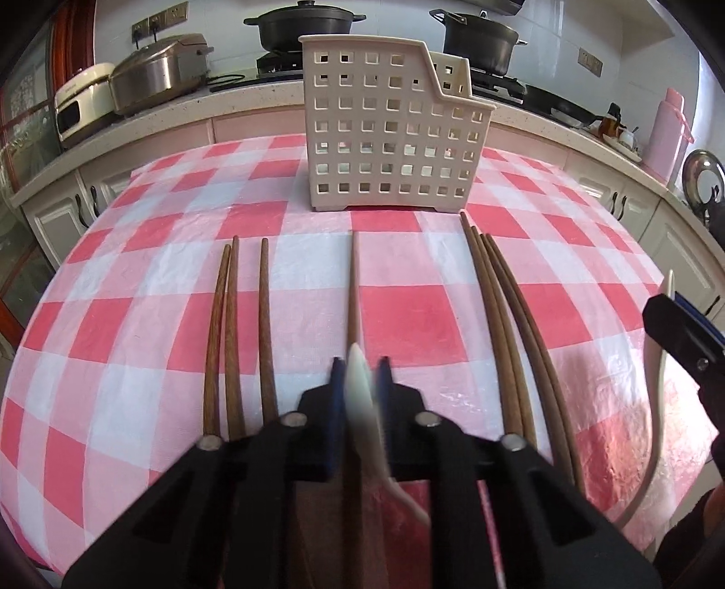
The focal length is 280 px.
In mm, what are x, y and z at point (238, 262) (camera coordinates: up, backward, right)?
(25, -185, -88)

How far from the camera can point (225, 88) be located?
1.174 feet

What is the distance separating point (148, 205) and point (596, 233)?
56.7 cm

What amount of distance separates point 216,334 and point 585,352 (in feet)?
0.78

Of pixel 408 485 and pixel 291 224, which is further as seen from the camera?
pixel 291 224

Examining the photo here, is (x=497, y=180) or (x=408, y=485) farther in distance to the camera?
(x=497, y=180)

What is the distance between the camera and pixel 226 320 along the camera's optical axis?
0.15m

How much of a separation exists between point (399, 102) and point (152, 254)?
0.763ft

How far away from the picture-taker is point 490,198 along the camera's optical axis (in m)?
0.28

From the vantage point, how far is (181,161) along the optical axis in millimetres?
348

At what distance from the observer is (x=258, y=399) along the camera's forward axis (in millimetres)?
122

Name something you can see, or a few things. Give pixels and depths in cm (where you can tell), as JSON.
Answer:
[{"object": "small white spoon", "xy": [360, 399]}, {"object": "cream slotted basket", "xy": [394, 132], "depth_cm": 18.1}]

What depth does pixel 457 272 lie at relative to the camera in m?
0.19

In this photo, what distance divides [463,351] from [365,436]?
0.251 feet

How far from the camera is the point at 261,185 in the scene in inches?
10.48

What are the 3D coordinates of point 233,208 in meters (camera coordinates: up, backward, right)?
(0.084, -0.235, -0.121)

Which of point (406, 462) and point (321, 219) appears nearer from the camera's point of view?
point (406, 462)

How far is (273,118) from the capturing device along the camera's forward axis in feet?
1.23
